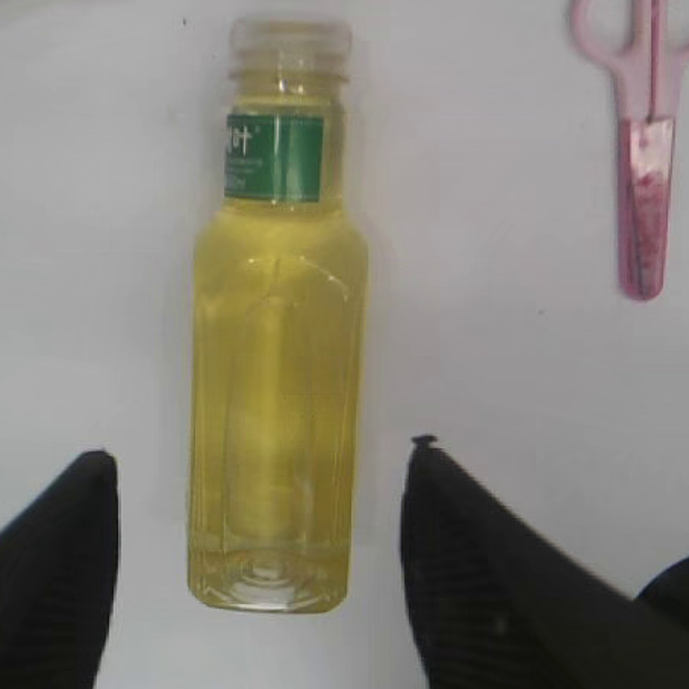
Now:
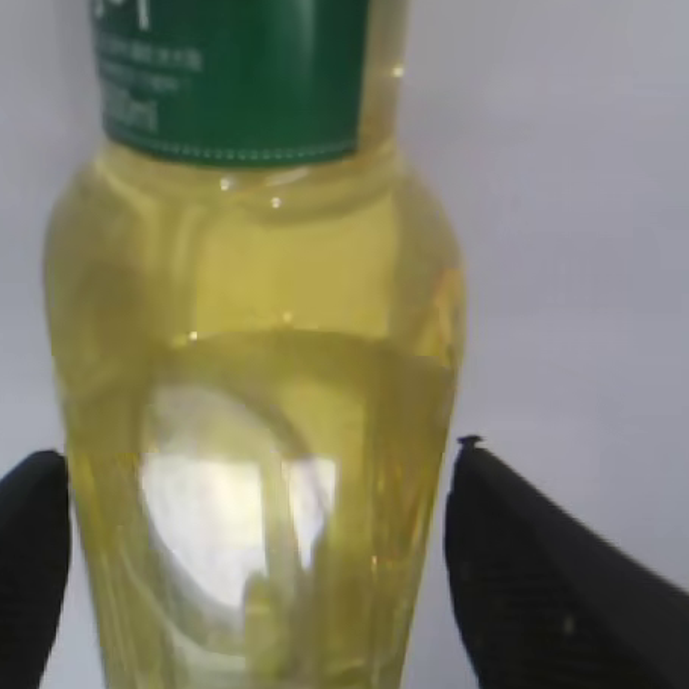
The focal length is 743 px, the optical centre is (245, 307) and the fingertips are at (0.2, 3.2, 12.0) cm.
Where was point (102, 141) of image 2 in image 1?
[223, 198]
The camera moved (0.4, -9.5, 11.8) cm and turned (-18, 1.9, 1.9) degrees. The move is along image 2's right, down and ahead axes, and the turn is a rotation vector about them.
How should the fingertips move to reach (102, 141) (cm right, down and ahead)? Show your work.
In image 1: (223, 198)
Lens distortion: small
Without the rotation = (223, 198) rotated by (18, -1.9, -1.9) degrees = (186, -60)
Parallax in y = -60 - 141 = -201 px
Pixels from centre = -60 - 307 = -367 px
Depth = (focal length · move down - pixels from centre · move ahead) / parallax = (743 · (-9.5) - (-367) · 11.8) / (-201) = (-7058.5 - (-4330.6)) / (-201) = -2727.9 / (-201) = 13.6 cm
Right of the camera = (x - centre x) · depth / focal length = (102 - 245) · 13.6 / 743 = -2.6 cm
Down from the camera = (y - centre y) · depth / focal length = (141 - 307) · 13.6 / 743 = -3.0 cm
Offset = (right, down, depth) - fingertips = (-2.6, -3.0, 13.6) - (0.2, 3.2, 12.0) = (-2.8, -6.2, 1.6) cm
Would closing now pinch that exact spot? no
